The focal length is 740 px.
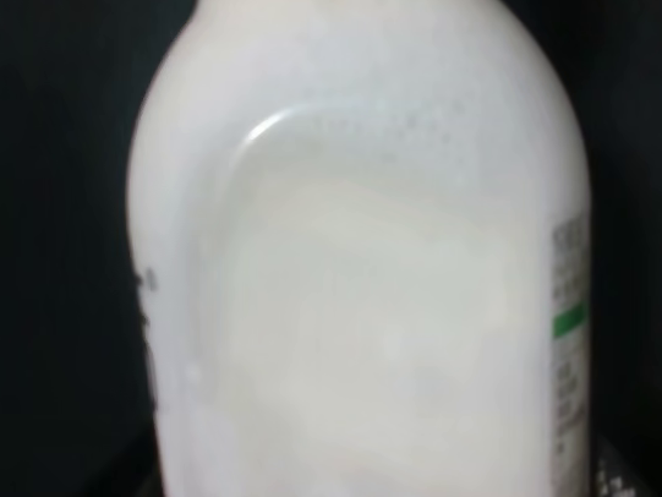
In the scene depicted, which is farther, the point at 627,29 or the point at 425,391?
the point at 627,29

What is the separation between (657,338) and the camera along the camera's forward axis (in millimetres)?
124

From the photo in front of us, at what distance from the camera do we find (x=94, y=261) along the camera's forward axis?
125mm

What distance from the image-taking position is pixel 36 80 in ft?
0.396

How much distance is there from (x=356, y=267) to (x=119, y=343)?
0.061 m

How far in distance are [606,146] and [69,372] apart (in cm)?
9.6

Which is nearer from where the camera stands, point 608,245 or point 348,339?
point 348,339

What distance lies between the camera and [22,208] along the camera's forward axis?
0.124 metres

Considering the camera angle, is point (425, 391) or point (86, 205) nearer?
point (425, 391)

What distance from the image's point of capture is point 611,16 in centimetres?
11.6

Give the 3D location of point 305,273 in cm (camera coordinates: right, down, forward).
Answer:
(-0.3, 0.3, 8.3)

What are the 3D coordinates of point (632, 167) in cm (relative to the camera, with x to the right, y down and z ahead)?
(4.8, -1.3, 11.9)

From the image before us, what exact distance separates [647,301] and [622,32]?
4.4 cm

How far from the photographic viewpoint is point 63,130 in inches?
4.80

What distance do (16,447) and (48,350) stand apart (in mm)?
18

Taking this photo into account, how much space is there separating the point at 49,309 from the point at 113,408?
0.020 metres

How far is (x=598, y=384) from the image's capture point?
0.412 ft

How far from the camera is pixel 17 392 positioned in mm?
129

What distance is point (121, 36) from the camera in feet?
0.391

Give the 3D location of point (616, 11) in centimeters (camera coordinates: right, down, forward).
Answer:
(4.4, -3.7, 11.6)
